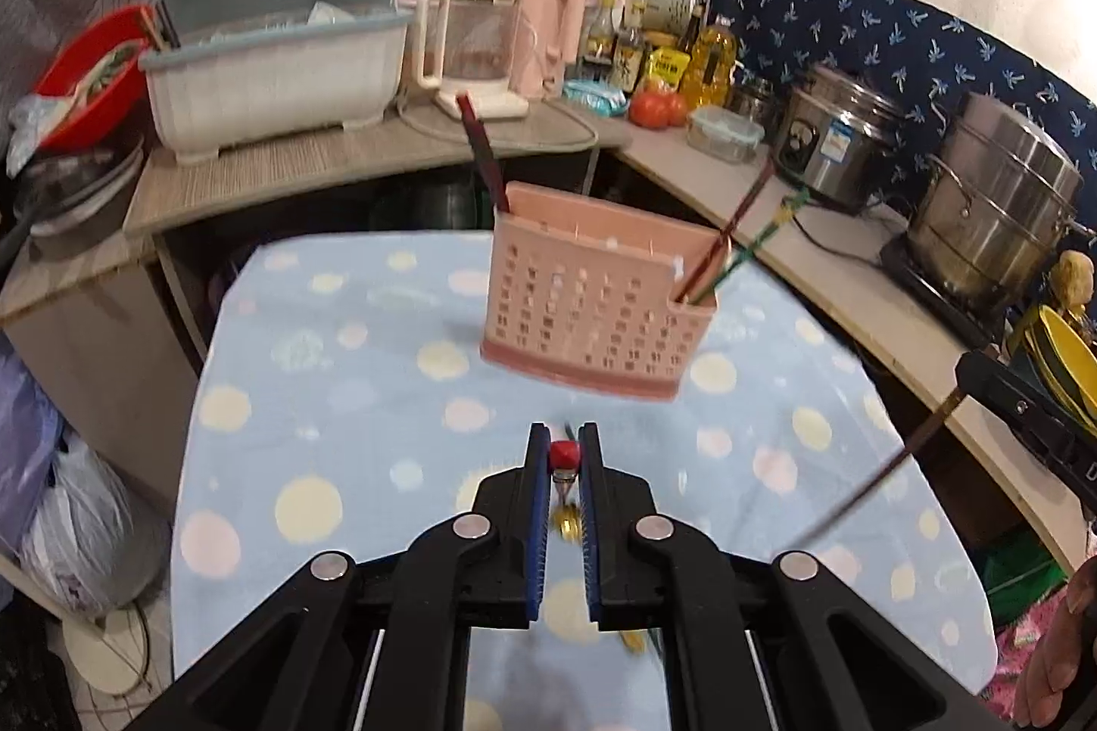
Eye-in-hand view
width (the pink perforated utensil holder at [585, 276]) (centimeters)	17.7
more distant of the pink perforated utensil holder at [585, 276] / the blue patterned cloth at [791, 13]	blue patterned cloth
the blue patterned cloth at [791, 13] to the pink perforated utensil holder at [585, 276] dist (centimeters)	112.5
